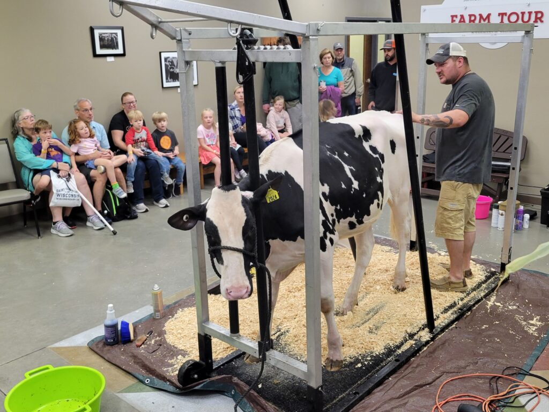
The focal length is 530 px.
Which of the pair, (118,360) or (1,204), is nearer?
(118,360)

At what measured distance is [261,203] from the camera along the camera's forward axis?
2.92 meters

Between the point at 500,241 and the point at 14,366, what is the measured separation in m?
4.66

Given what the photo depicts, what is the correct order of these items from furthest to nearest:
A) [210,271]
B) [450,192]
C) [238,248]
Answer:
[210,271]
[450,192]
[238,248]

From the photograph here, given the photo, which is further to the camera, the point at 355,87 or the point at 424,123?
the point at 355,87

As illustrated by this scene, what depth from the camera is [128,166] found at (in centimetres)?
700

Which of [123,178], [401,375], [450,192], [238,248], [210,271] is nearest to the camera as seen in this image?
[238,248]

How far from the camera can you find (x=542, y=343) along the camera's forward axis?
3.64 meters

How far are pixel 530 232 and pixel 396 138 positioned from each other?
9.26 feet

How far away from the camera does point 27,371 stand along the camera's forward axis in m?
3.39

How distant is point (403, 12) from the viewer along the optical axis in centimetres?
793

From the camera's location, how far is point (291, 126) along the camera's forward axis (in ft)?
28.4

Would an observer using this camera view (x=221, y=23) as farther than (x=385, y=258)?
Yes

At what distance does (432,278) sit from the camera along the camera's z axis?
4641mm

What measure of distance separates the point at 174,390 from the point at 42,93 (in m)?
5.02

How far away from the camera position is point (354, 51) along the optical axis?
42.7 ft

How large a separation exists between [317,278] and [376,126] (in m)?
1.62

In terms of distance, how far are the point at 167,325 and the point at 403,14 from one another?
608 cm

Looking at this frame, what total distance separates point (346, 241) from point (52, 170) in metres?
3.59

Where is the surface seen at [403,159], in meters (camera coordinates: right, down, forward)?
(1.00, -0.36, 4.12)

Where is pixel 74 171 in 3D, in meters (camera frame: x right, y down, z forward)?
(-2.42, -0.42, 6.44)

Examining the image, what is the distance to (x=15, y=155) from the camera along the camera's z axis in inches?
249

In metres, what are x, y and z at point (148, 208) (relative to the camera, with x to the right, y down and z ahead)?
(-1.70, 0.03, 7.19)
